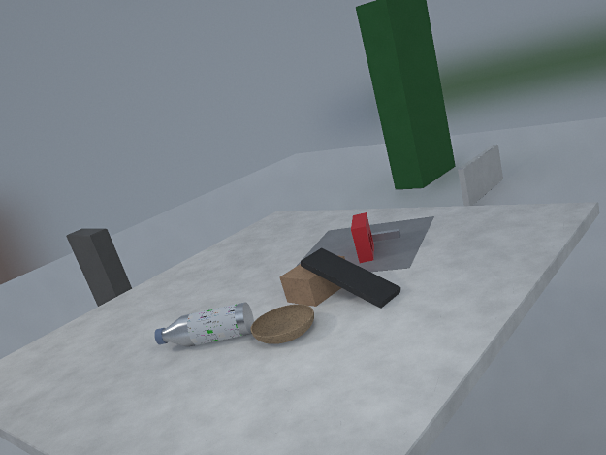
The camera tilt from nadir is 74°.
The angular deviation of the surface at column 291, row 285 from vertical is 0°.
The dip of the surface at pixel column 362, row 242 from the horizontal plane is 90°.
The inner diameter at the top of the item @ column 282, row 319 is 0.111 m.
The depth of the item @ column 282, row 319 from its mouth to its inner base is 0.024 m.
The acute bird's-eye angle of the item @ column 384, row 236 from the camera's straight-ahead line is 68°.
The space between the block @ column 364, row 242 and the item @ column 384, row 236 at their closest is 0.019 m.
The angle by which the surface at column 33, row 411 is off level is 0°.
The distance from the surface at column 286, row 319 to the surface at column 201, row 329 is 0.154 m.
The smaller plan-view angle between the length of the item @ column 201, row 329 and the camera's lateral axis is 6°.
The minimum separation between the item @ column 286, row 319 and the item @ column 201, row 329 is 0.010 m.
